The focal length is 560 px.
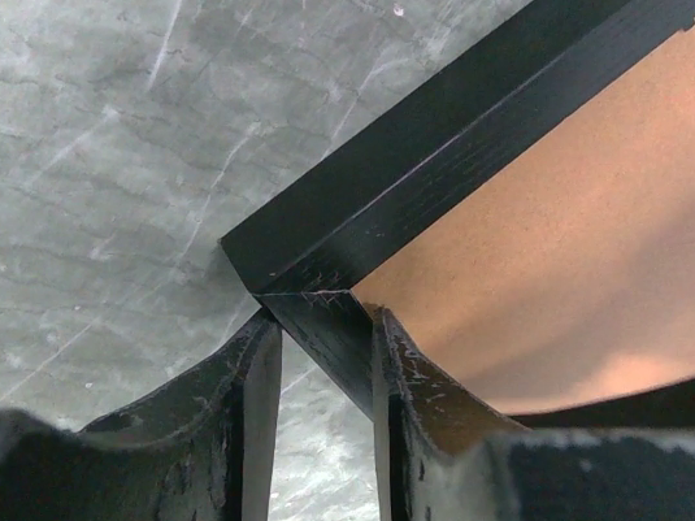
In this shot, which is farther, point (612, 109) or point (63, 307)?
point (612, 109)

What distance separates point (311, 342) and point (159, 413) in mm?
71

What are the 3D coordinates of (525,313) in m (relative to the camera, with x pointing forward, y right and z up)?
(0.215, 0.068, -0.020)

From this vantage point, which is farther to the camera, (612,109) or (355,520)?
(355,520)

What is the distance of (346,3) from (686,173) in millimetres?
167

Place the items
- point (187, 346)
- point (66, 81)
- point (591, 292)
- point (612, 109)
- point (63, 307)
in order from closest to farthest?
point (66, 81) → point (63, 307) → point (187, 346) → point (612, 109) → point (591, 292)

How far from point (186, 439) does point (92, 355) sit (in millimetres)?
91

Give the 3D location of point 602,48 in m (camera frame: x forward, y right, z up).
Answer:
(0.141, 0.065, 0.054)

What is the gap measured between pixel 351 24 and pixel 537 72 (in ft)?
0.15

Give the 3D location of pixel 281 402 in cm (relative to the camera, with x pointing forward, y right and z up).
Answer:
(18.7, -2.2, -4.7)

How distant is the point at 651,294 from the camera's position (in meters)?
0.26

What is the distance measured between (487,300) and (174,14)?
0.452 ft

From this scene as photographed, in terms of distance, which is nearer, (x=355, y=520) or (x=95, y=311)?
(x=95, y=311)

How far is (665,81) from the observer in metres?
0.18

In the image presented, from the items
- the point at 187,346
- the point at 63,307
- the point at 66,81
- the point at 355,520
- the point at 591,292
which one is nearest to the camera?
the point at 66,81

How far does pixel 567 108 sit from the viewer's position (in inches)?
5.73

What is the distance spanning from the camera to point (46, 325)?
13.4cm

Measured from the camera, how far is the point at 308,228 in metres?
0.14

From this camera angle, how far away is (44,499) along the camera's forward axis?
0.124 ft

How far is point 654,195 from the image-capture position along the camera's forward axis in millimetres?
217

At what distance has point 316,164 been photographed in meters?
0.14

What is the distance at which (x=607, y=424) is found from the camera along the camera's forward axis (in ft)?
0.50

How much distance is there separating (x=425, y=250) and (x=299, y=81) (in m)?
0.07
